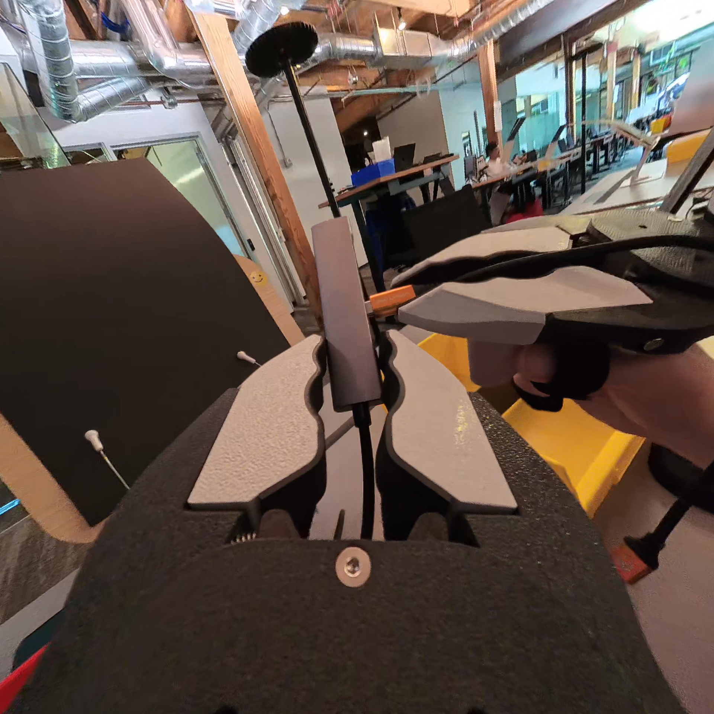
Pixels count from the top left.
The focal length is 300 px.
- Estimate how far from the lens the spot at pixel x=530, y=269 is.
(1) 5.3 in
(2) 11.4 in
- 1
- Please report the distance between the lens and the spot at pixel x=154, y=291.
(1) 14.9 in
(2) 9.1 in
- 1
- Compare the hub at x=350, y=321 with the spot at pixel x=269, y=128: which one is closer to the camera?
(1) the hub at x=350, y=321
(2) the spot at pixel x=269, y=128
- 1
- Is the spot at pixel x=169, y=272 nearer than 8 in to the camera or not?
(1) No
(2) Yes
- 1
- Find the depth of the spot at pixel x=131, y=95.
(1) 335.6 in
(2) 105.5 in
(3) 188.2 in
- 2
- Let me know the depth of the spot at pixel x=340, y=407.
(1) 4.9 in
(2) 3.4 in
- 1
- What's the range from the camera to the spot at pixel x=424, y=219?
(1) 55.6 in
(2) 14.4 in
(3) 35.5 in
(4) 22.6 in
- 1
